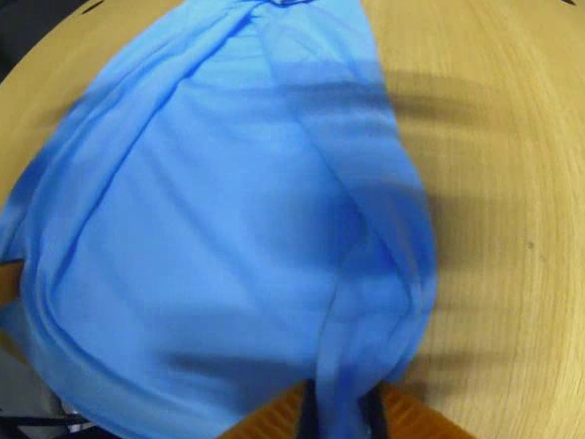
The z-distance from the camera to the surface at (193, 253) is 147mm.
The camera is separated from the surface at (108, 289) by 149mm.
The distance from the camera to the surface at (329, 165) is 149mm.
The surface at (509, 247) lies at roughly 130mm from the camera.
